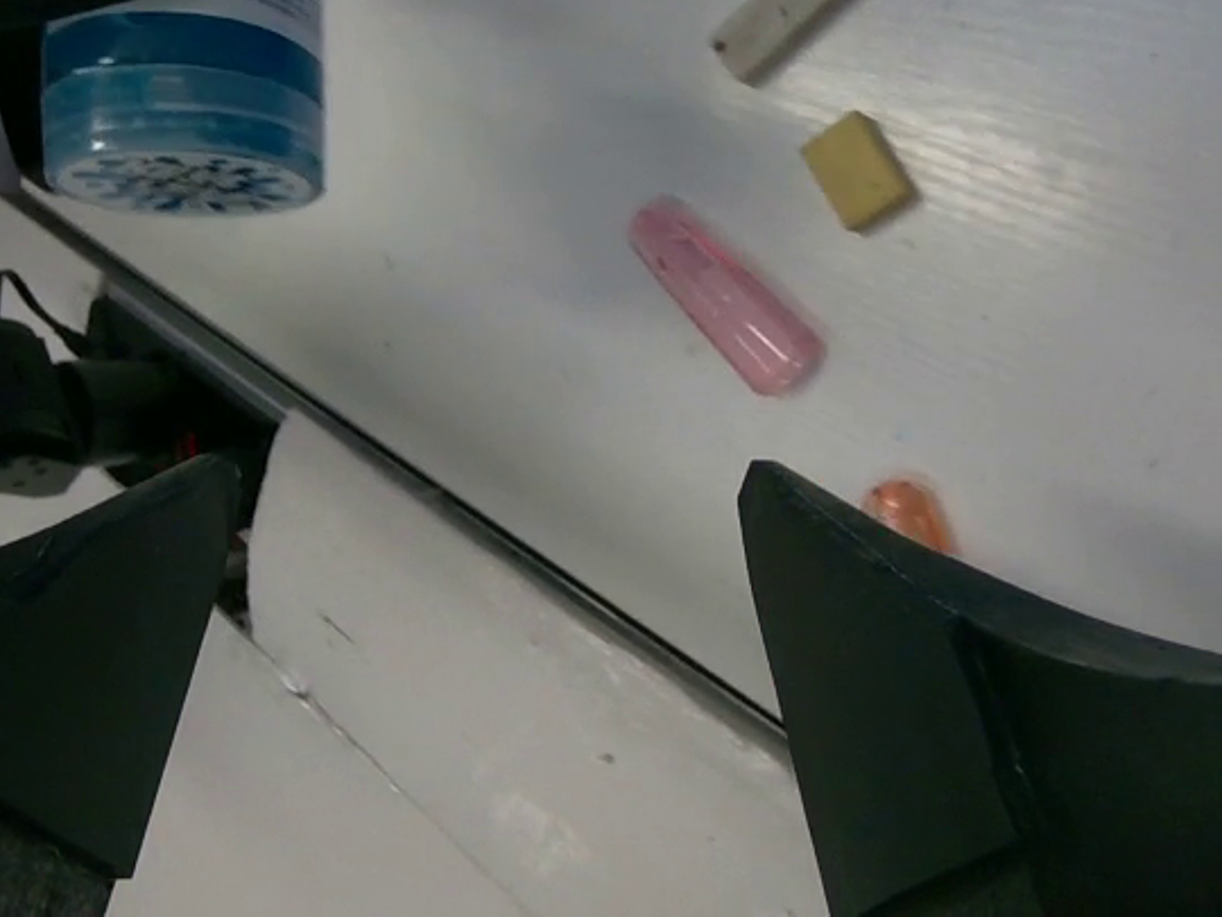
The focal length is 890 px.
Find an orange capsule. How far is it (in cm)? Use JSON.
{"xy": [901, 503], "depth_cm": 28.4}
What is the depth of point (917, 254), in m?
0.28
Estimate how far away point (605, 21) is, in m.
0.35
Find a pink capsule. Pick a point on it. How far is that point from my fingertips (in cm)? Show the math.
Where the fingertips would meet: pixel (482, 481), depth ≈ 14.9 cm
Pink capsule: pixel (736, 311), depth ≈ 31.0 cm
Forward = object depth − fingertip depth = 31.0 − 14.9 = 16.1 cm
Right of the fingertips ≈ 8.2 cm
Down from the fingertips ≈ -3.8 cm
Distance = √(forward² + right² + down²) = √(16.1² + 8.2² + (-3.8)²) = 18.5 cm
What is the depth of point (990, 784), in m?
0.07
